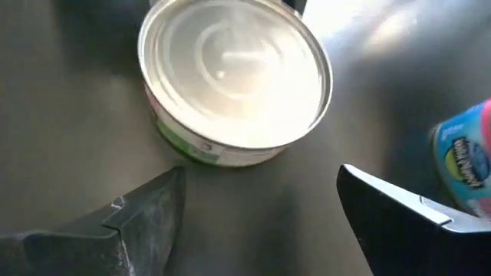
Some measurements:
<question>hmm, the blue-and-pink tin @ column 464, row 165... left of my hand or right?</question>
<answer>right</answer>
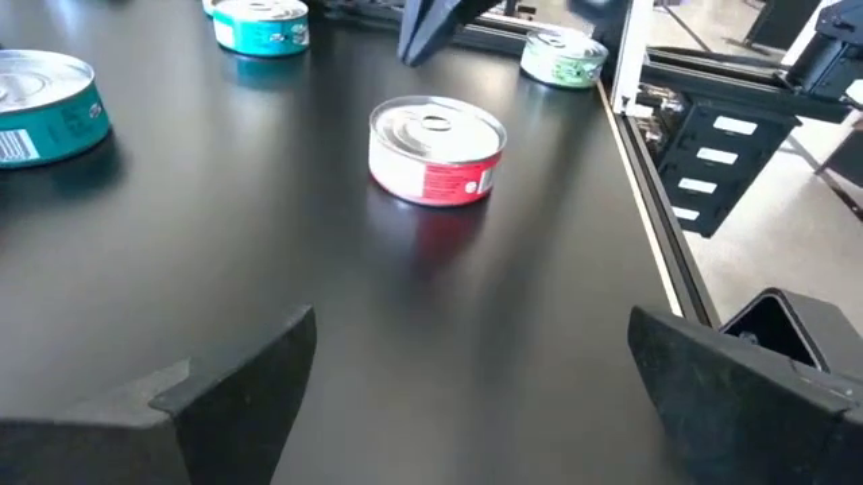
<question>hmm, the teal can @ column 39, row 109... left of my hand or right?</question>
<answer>left</answer>
